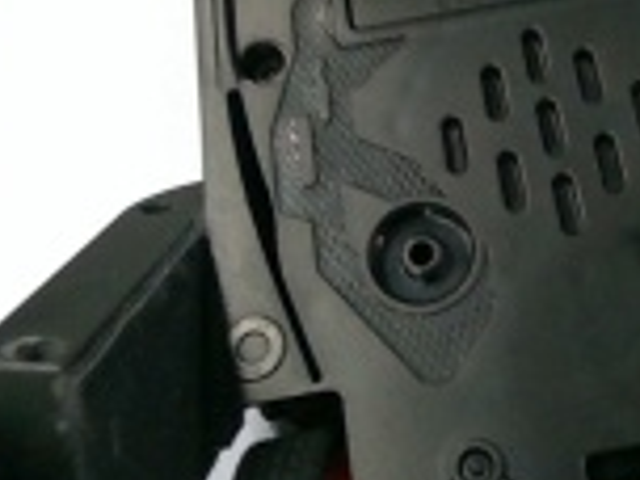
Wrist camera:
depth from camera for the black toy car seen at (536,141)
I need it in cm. 7.6 centimeters.
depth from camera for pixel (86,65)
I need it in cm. 15.0 centimeters.
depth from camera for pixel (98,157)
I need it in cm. 14.1 centimeters.
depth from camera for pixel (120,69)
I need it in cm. 14.7 centimeters.
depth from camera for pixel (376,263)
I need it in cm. 7.6 centimeters.
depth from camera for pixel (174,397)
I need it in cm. 7.7 centimeters.
